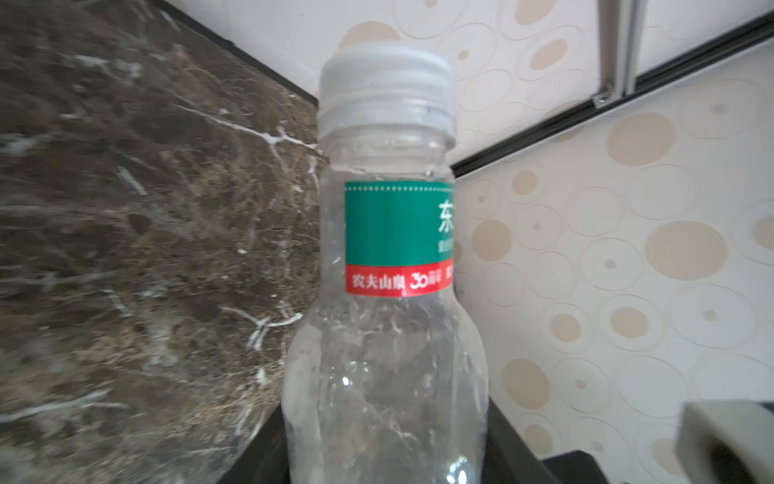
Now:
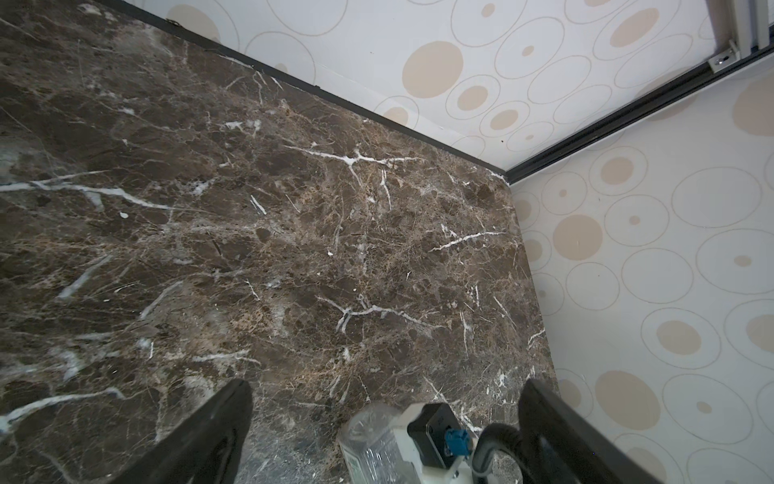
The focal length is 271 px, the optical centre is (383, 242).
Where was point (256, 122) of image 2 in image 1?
[134, 66]
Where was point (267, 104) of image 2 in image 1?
[152, 45]
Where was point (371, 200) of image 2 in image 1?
[298, 189]
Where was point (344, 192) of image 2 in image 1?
[263, 176]
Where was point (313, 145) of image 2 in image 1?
[223, 113]
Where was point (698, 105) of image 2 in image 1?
[584, 133]
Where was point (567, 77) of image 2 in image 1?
[493, 90]
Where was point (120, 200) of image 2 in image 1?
out of view
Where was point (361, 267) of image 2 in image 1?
[283, 268]
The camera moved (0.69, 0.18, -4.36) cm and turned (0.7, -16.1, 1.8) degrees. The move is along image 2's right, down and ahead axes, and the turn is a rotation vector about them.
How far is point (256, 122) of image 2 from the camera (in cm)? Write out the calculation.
Match in image 1: (134, 66)
Lens distortion: small, but non-square pixels can throw off triangulation
Depth: about 35.4 cm
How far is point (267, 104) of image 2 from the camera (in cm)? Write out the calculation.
Match in image 1: (152, 45)
Lens distortion: small, but non-square pixels can throw off triangulation
Depth: about 37.0 cm
